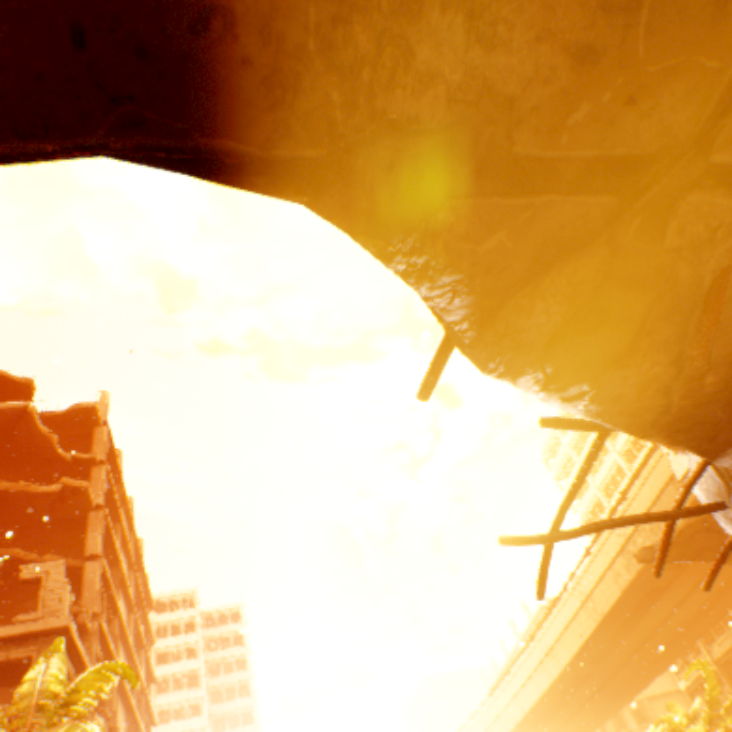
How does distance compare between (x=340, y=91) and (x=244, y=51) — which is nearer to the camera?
(x=244, y=51)

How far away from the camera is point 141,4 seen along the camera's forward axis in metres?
0.81

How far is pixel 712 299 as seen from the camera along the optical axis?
135cm

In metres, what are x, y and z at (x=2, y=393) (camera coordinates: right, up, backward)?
(-18.86, -1.63, -31.71)

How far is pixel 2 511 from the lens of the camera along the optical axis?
93.1 ft

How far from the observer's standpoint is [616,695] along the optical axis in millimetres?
47262

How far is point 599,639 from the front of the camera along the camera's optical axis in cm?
3663

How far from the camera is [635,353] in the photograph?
1.48 metres

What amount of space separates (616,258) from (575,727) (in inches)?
2398

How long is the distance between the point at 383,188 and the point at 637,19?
45 centimetres

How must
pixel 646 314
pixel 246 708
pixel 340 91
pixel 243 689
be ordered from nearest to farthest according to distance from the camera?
pixel 340 91 < pixel 646 314 < pixel 246 708 < pixel 243 689

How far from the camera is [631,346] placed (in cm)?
145

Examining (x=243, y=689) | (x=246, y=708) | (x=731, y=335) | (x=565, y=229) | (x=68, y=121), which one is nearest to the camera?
(x=68, y=121)

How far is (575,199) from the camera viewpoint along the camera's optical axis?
1173mm

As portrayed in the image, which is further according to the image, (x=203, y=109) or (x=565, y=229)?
(x=565, y=229)

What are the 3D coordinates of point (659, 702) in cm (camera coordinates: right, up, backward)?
(3035, -3485, -5753)

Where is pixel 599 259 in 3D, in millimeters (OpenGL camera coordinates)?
(492, 213, -1283)

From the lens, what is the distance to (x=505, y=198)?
1118mm

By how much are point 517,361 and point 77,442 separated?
124 ft

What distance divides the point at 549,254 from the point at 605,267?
0.48 ft

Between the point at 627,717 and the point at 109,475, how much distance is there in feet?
180

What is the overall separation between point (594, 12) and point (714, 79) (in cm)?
27

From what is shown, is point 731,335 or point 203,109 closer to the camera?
point 203,109
